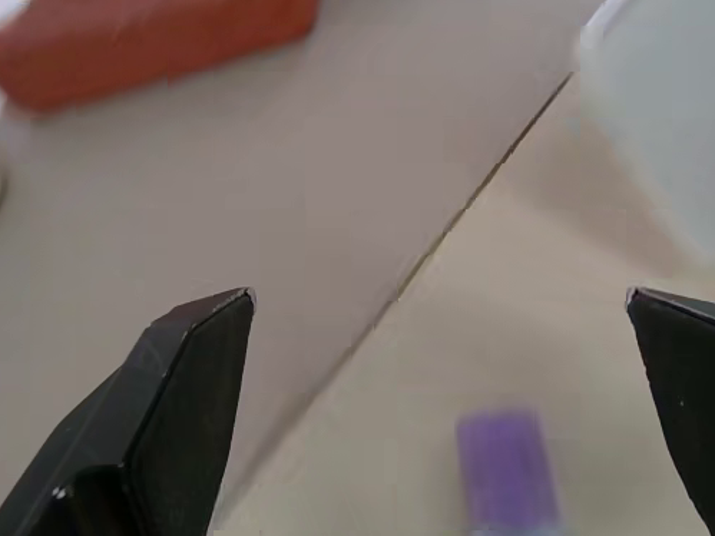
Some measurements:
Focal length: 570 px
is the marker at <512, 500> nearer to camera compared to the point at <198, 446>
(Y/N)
N
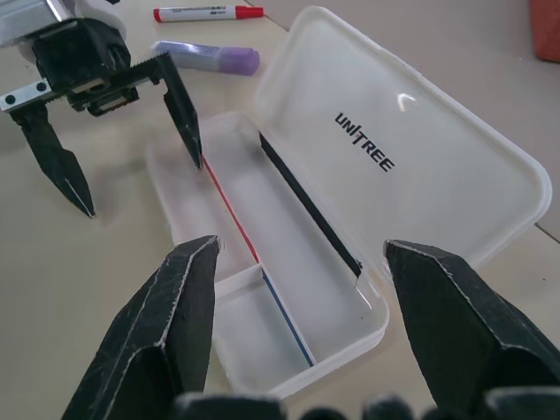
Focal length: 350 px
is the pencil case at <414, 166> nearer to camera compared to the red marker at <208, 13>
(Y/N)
Y
